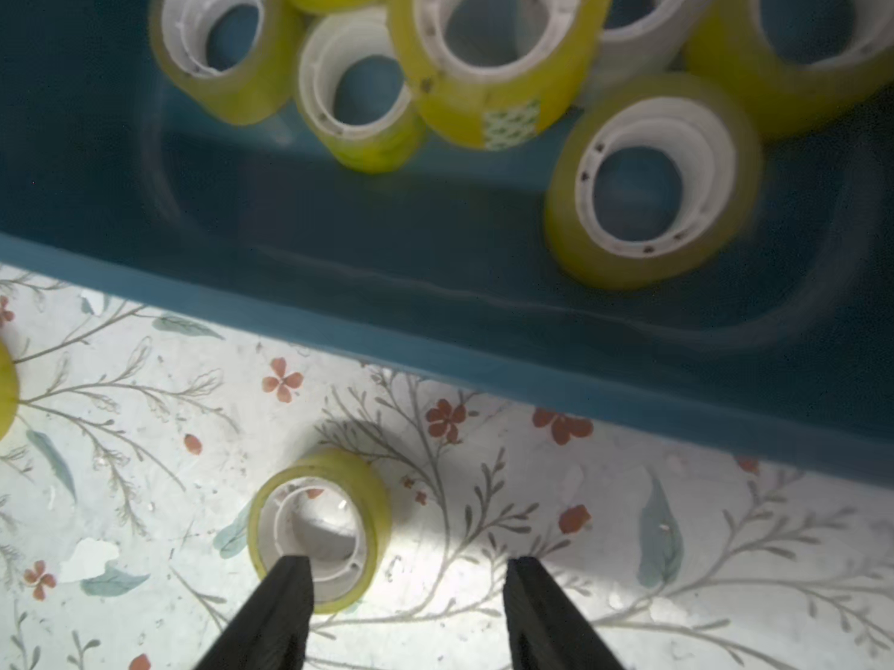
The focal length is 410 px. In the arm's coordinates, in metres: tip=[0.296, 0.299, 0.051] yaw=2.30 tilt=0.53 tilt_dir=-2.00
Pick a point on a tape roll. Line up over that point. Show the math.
Tape roll: pixel (670, 111)
Spot straight below the gripper: (434, 522)
Offset right in the picture: about 0.061 m
Offset up in the picture: about 0.105 m
Picture right, in the arm's axes = (cos(yaw), sin(yaw)) = (cos(2.30), sin(2.30)) = (-0.666, 0.746)
Picture up, in the arm's axes = (-sin(yaw), cos(yaw)) = (-0.746, -0.666)
Move = offset right * picture right + offset up * picture up = 0.061 * (-0.666, 0.746) + 0.105 * (-0.746, -0.666) = (-0.119, -0.024) m
Goal = tip + move = (0.296, 0.299) + (-0.119, -0.024) = (0.177, 0.275) m
Distance to move = sqrt((-0.119)^2 + (-0.024)^2) = 0.121 m
Lined up already (within 0.02 m)? 0.121 >= 0.02, so no
